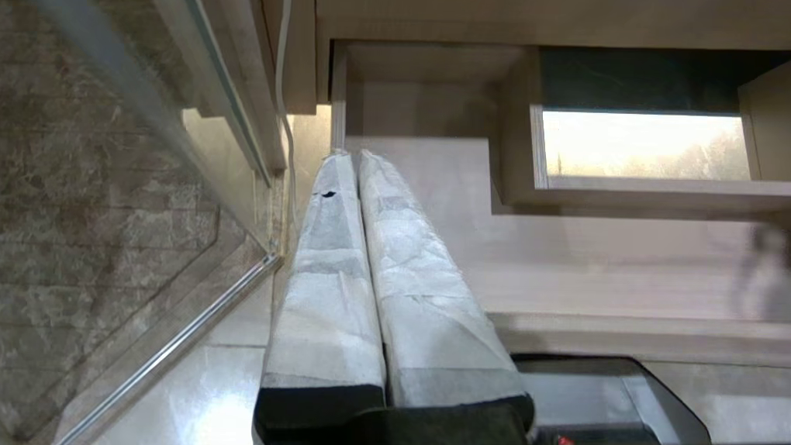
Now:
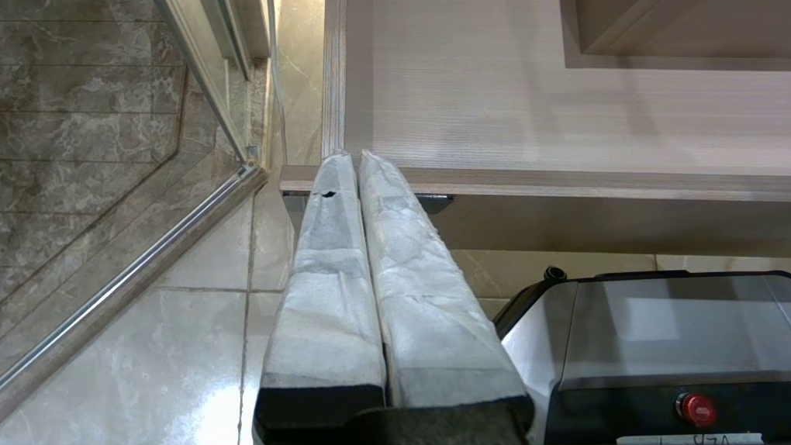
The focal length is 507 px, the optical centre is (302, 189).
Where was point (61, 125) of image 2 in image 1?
[127, 218]
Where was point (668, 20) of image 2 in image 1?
[554, 196]
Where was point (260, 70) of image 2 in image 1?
[279, 179]
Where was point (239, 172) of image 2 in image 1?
[263, 260]
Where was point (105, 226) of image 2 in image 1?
[163, 297]
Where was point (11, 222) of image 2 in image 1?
[92, 294]
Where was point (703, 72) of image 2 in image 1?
[584, 218]
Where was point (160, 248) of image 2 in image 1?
[205, 316]
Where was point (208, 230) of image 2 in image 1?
[239, 300]
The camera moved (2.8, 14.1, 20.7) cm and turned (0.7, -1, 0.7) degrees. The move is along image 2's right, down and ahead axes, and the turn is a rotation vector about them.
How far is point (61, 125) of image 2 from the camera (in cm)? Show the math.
Match in image 1: (127, 218)
Lens distortion: small
Without the rotation = (127, 218) rotated by (-0.7, 1, -0.7) degrees = (137, 226)
Shift in y = 226 - 125 = 101 px
Pixels from centre = 226 - 189 = 37 px
Depth = (focal length * move down - pixels from centre * move ahead) / shift = (507 * 14.1 - 37 * 20.7) / 101 = (7148.7 - 765.9) / 101 = 6382.8 / 101 = 63.2 cm
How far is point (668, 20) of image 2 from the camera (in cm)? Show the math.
Match in image 1: (554, 196)
Lens distortion: too large to triangulate
Depth: about 37.9 cm
